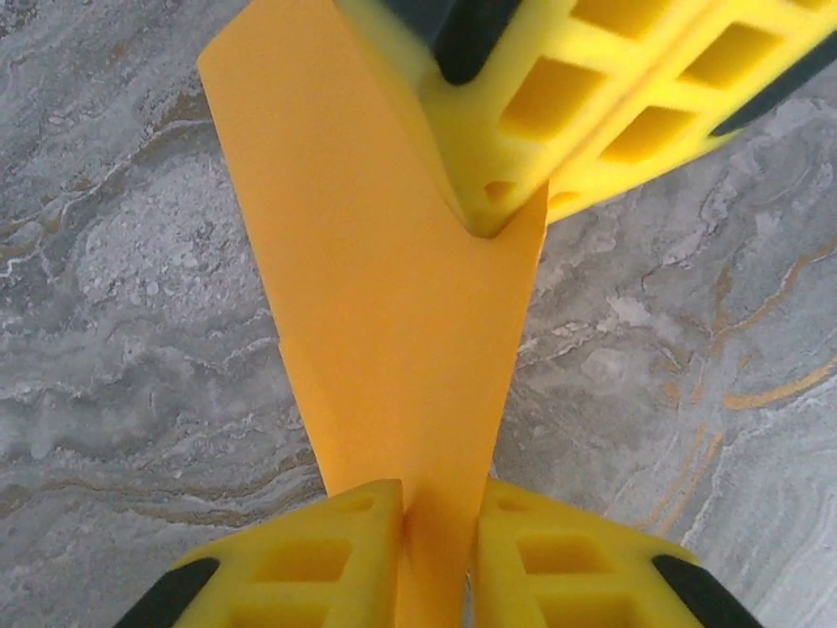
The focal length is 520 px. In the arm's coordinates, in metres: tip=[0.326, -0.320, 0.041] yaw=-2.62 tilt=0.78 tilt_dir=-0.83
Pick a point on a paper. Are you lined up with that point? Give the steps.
Paper: at (392, 327)
Spot straight below the gripper: (432, 507)
Error right in the picture ≈ -0.011 m
Error up in the picture ≈ 0.036 m
Picture right, in the arm's axes = (cos(yaw), sin(yaw)) = (cos(-2.62), sin(-2.62)) = (-0.867, -0.498)
Picture up, in the arm's axes = (-sin(yaw), cos(yaw)) = (0.498, -0.867)
Move = error right * picture right + error up * picture up = -0.011 * (-0.867, -0.498) + 0.036 * (0.498, -0.867) = (0.027, -0.026) m
Target = tip + move = (0.326, -0.320) + (0.027, -0.026) = (0.353, -0.346) m
Distance to move = sqrt(0.027^2 + (-0.026)^2) = 0.037 m
Lined up (within 0.02 m)? 0.037 >= 0.02, so no
